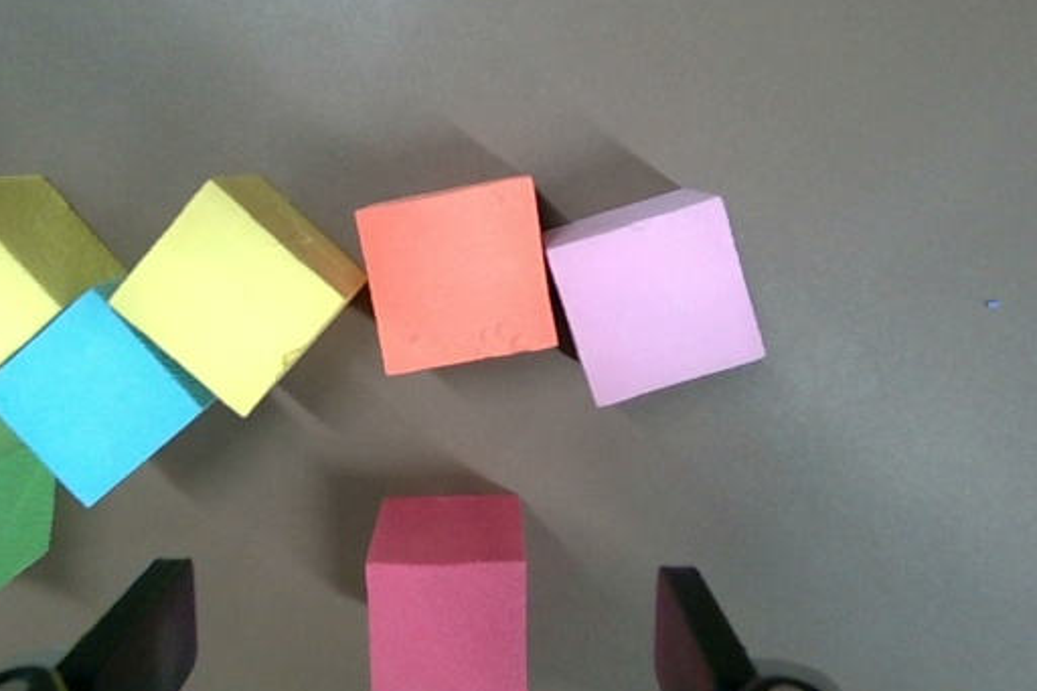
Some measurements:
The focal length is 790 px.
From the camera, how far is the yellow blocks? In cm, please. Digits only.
27.5
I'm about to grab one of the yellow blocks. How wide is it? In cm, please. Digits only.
6.3
